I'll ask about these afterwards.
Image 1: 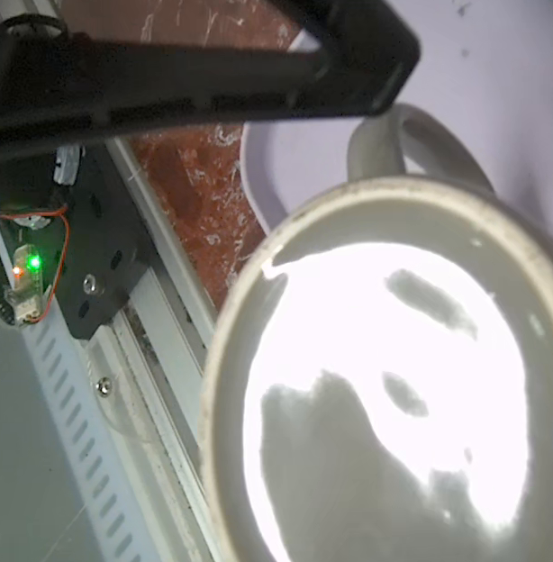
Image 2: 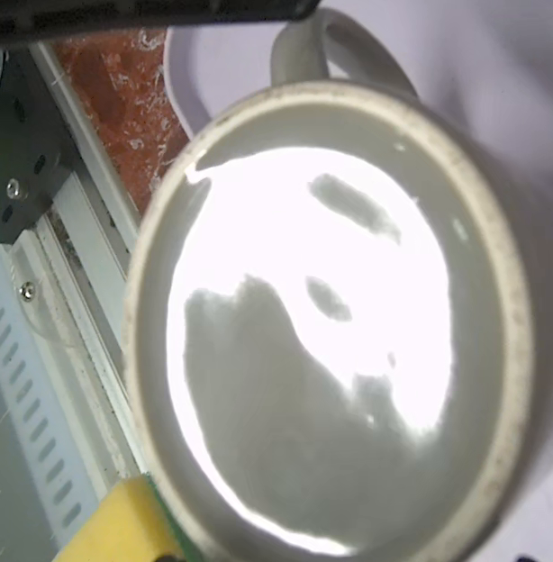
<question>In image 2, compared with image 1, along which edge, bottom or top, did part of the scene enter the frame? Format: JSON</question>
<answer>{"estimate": "bottom"}</answer>
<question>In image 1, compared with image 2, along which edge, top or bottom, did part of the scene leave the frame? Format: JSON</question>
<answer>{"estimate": "bottom"}</answer>
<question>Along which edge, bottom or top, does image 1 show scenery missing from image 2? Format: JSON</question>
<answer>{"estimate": "top"}</answer>
